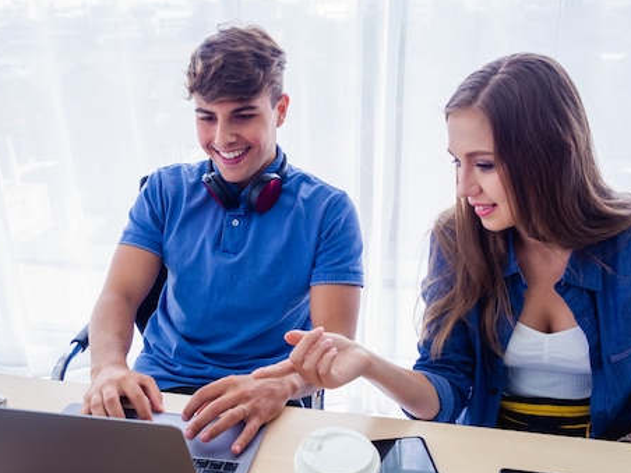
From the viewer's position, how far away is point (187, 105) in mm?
1881

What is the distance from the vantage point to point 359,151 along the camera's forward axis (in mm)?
1780

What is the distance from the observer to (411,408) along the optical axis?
100 cm

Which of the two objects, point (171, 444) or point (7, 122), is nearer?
point (171, 444)

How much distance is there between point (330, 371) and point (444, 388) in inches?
10.7

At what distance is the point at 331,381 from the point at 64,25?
5.13 feet

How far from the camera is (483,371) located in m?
1.09

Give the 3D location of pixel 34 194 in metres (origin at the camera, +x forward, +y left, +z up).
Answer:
(2.13, 1.02, 0.15)

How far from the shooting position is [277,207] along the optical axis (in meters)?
1.31

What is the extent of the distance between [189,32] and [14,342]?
1450mm

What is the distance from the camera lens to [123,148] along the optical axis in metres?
1.97

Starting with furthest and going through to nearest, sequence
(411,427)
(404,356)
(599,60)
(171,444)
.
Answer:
(404,356) > (599,60) > (411,427) > (171,444)

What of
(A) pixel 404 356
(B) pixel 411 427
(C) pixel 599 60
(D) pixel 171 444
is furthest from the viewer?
(A) pixel 404 356

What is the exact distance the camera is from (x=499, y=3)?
5.13ft

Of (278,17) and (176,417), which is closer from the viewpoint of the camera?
(176,417)

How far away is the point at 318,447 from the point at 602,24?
4.61 feet

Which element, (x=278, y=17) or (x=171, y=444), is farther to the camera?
(x=278, y=17)

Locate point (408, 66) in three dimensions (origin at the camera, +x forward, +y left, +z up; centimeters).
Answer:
(166, -26, 47)

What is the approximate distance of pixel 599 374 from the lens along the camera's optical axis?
103 cm

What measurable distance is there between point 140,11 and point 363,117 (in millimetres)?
747

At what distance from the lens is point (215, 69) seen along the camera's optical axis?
1225mm

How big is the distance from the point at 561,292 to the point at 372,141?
0.87m

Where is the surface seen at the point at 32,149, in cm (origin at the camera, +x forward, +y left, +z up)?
(208, 99, 30)
